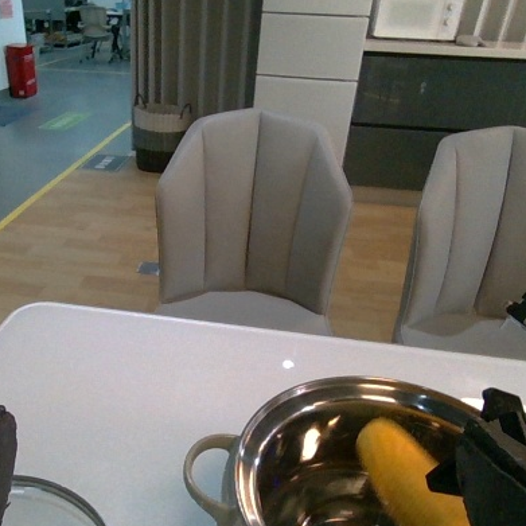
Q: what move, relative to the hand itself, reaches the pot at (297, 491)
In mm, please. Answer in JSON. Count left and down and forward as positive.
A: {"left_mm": -86, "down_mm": 279, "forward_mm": 235}
